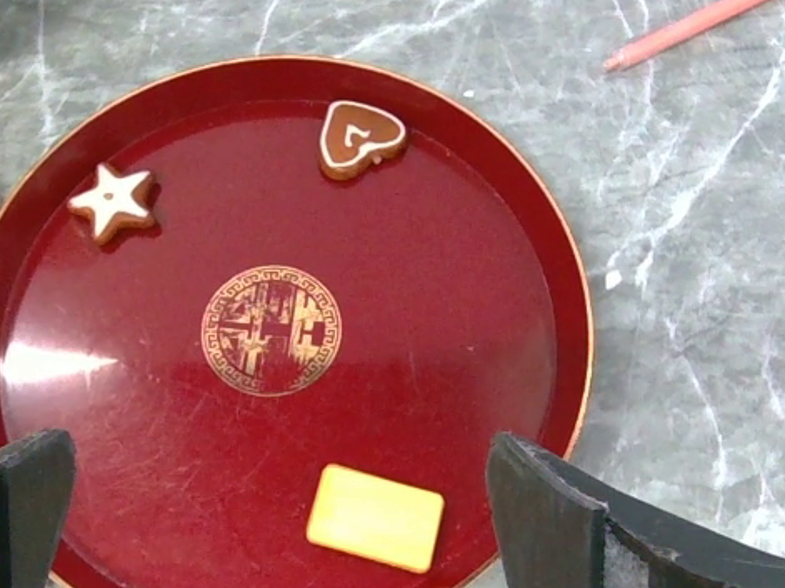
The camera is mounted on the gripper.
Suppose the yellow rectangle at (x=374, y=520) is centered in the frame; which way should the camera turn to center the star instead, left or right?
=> left
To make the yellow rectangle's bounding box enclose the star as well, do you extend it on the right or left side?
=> left
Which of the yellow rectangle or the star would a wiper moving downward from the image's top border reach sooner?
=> the star
